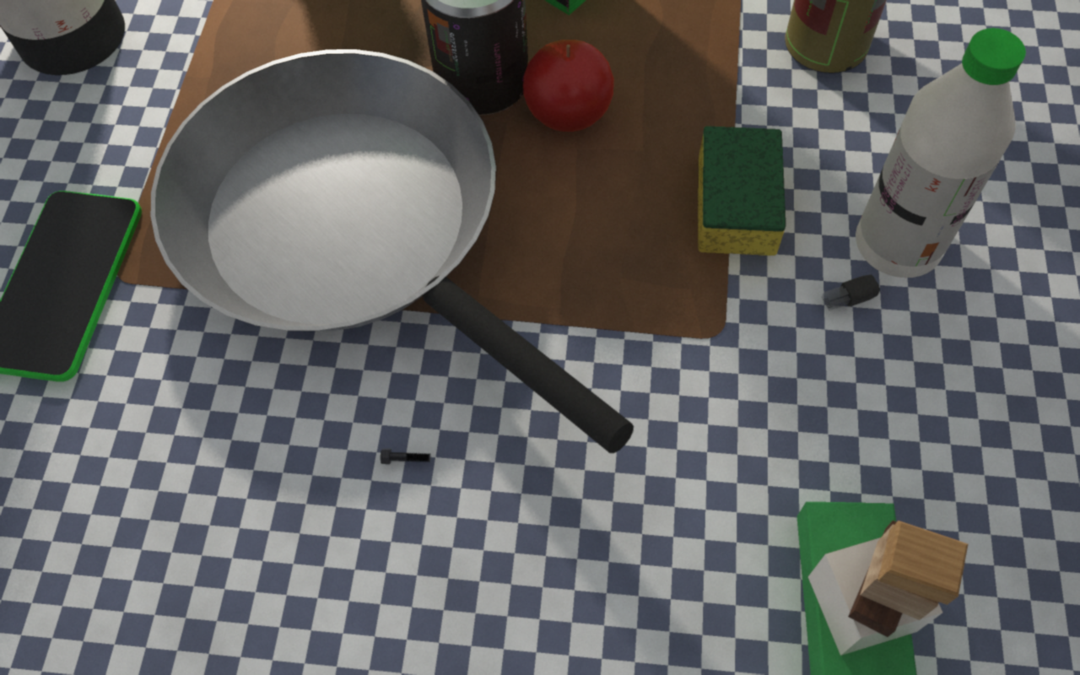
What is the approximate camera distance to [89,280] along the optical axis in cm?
73.0

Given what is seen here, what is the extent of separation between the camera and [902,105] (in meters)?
0.796

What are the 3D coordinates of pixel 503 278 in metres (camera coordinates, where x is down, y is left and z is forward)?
(-0.042, 0.026, 0.732)

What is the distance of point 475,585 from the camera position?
630 millimetres

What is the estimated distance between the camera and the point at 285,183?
2.528 ft

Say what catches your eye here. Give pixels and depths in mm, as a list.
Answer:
- bottle (942,159): 613 mm
- bolt (402,456): 663 mm

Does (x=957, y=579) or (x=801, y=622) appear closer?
(x=957, y=579)

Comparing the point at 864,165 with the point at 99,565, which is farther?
the point at 864,165

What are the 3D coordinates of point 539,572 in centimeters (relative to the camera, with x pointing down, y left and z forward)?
(14.4, 0.0, 63.3)

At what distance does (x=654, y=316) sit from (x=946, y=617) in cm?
26.2

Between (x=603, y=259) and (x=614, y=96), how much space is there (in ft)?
0.492

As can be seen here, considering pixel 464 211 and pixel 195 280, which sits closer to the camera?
pixel 195 280

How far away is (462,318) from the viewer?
661 mm

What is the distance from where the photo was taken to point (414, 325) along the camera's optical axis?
0.717 metres

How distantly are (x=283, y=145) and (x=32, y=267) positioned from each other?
0.651ft

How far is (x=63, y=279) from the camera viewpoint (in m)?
0.731

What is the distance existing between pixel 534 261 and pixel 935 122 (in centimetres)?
27.9

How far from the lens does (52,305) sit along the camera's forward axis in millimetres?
721
